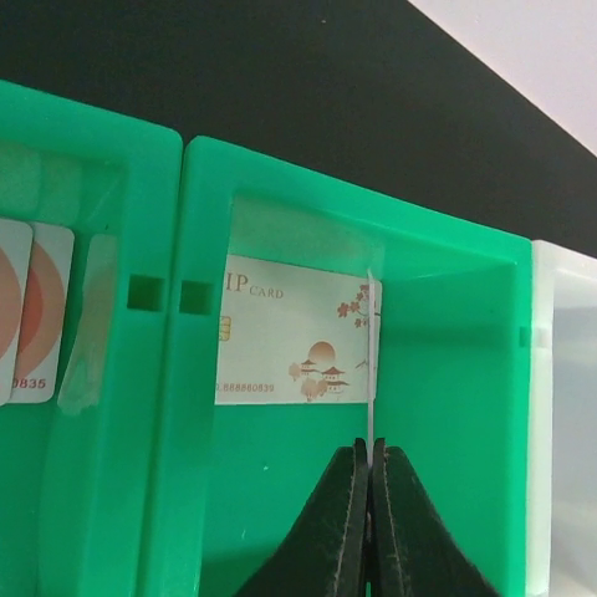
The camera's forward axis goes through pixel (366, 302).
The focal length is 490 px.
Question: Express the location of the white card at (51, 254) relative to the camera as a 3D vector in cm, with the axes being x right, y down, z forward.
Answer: -9.6, -1.5, 14.7

